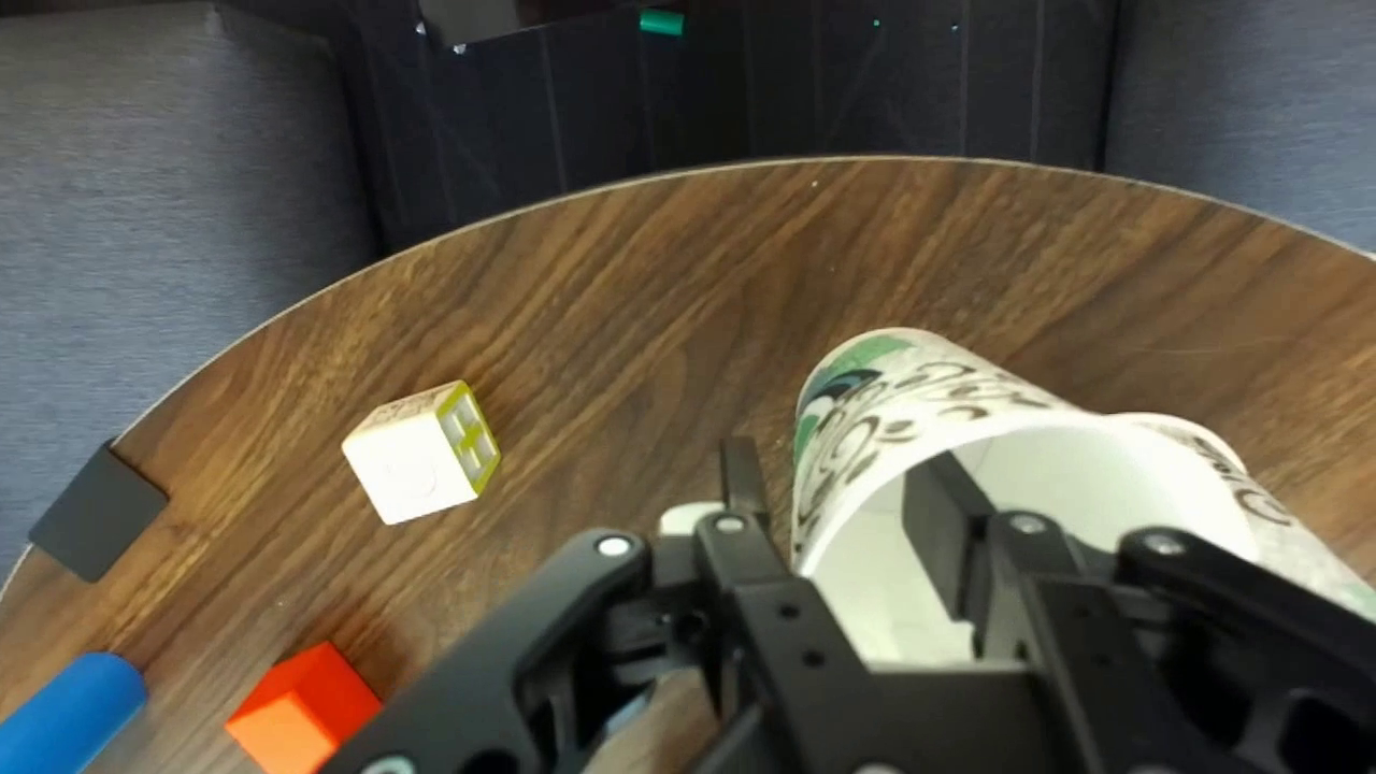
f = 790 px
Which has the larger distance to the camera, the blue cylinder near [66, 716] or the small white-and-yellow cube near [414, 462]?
the blue cylinder

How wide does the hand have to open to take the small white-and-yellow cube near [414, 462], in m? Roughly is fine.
approx. 0.04 m

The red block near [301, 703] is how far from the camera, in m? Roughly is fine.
approx. 0.26 m

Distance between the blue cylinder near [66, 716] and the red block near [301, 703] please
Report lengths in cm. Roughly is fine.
approx. 8 cm

